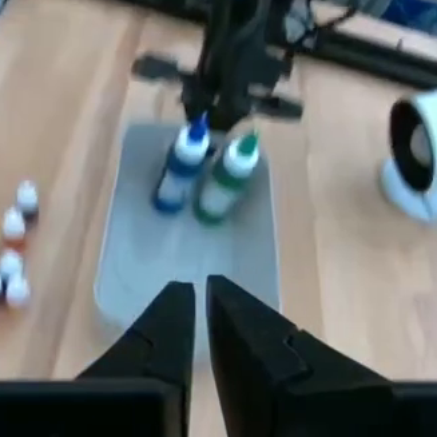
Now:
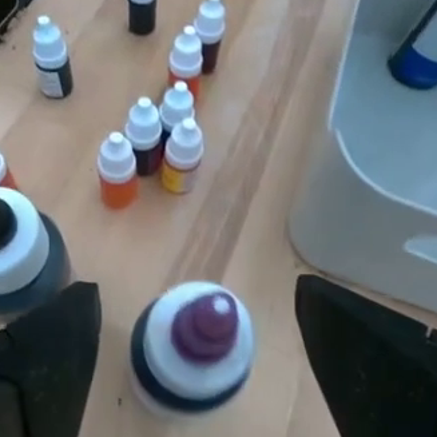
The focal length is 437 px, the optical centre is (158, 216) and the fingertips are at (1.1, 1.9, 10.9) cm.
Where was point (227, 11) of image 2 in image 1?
[39, 185]
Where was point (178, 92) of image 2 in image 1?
[9, 256]
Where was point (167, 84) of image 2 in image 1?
[3, 249]
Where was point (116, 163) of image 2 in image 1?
out of view
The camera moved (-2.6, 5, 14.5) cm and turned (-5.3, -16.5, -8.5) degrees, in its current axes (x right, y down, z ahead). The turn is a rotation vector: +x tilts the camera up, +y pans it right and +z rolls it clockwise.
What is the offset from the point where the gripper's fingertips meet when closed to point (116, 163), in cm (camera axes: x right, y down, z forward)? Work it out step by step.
In image 1: out of view, so can't triangulate
Depth by eye ≈ 19.4 cm
Right of the camera = (x − centre x) × depth / focal length = (116 − 158) × 19.4 / 437 = -1.9 cm
Down from the camera = (y − centre y) × depth / focal length = (163 − 216) × 19.4 / 437 = -2.4 cm
Offset = (right, down, depth) − fingertips = (-1.9, -2.4, 19.4) − (1.1, 1.9, 10.9) = (-3.0, -4.3, 8.5) cm
Between the fingers? no
